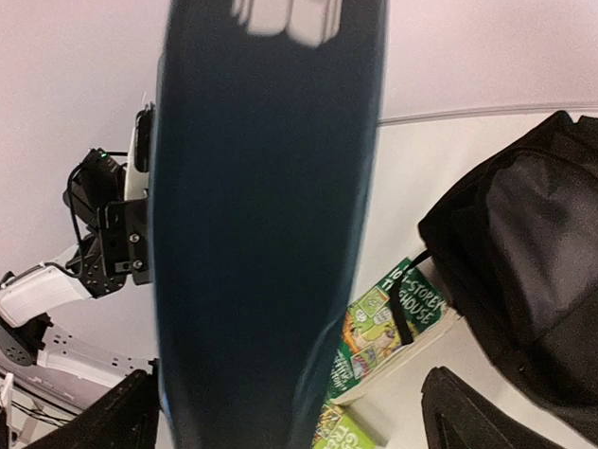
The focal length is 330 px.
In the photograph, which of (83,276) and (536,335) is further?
(83,276)

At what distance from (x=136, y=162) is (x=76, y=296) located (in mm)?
219

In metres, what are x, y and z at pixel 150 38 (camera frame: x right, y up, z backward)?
(-0.316, 0.400, -0.572)

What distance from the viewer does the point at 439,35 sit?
1.657 feet

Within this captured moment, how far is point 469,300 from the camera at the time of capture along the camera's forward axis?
295mm

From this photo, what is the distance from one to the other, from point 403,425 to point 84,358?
18.66 inches

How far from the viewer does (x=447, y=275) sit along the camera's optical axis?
33.6 centimetres

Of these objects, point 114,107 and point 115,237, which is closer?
point 115,237

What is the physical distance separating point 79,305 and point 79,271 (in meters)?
0.354

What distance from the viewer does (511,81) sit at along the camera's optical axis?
0.485m

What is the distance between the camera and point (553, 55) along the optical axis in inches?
14.93

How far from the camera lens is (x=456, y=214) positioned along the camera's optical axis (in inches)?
14.34

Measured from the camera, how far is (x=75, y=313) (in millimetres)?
573

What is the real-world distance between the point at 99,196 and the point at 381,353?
1.237 feet

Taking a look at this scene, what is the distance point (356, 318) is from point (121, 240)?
13.43 inches

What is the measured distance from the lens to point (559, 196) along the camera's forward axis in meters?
0.251

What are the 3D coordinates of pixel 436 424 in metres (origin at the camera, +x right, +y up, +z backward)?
(0.046, -0.066, -0.088)

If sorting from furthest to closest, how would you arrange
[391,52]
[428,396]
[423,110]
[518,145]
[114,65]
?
1. [423,110]
2. [391,52]
3. [114,65]
4. [518,145]
5. [428,396]

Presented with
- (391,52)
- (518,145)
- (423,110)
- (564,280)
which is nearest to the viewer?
(564,280)

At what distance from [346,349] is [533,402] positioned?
0.895 ft

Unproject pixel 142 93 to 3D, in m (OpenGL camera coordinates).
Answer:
(-0.324, 0.273, -0.587)

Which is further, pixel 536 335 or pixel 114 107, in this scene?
pixel 114 107

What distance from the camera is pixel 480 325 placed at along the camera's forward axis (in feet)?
0.901
